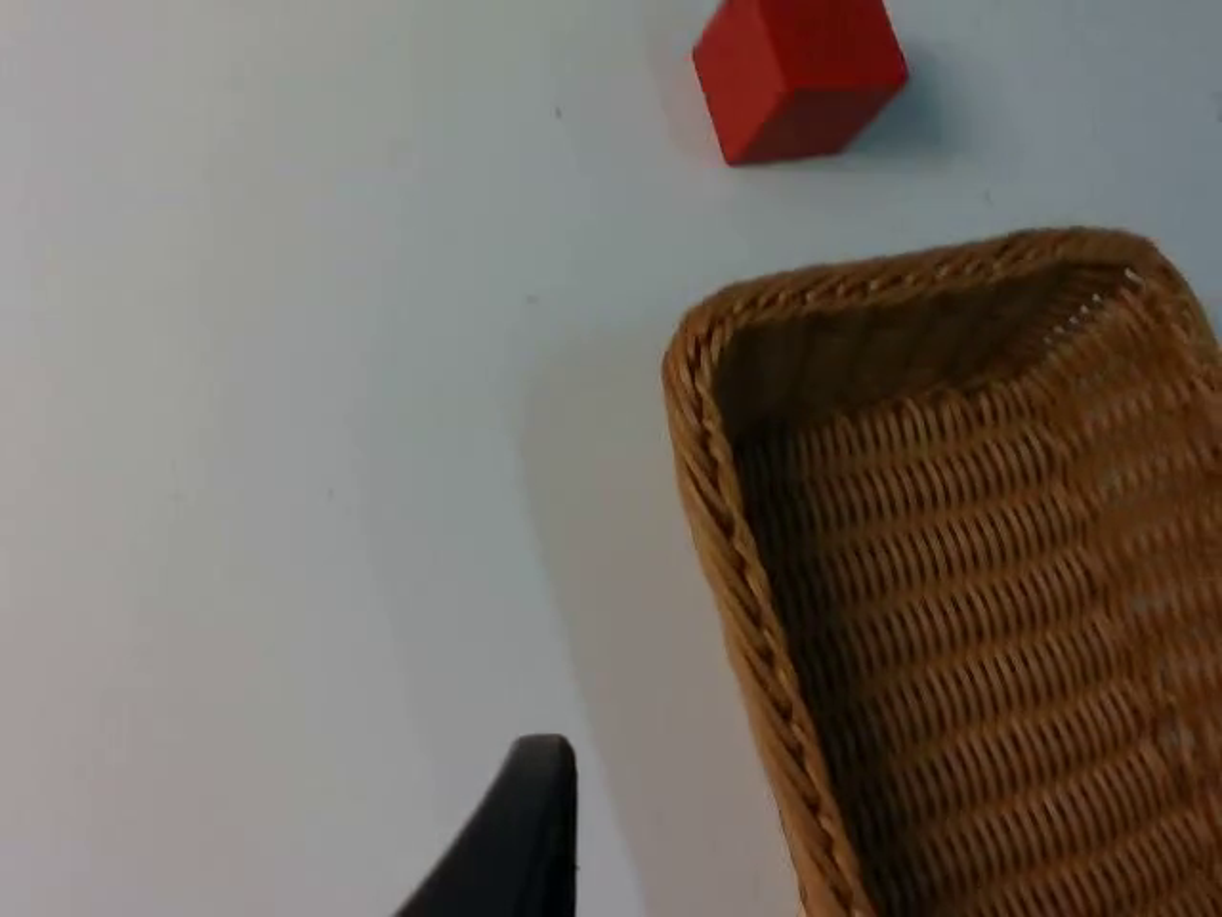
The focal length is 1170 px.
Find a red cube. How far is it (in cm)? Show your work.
Pixel: (797, 73)
Edges: (699, 83), (905, 83)
Apparent size = 905 − 699 = 206 px
Physical size ≈ 7.3 cm
Distance = focal length × physical size / apparent size = 1170 × 7.3 / 206 = 41.5 cm
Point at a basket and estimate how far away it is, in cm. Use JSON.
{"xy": [955, 575], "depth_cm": 39.4}
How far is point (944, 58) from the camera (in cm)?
47.2
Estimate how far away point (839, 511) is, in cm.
39.0
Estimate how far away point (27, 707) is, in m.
0.311
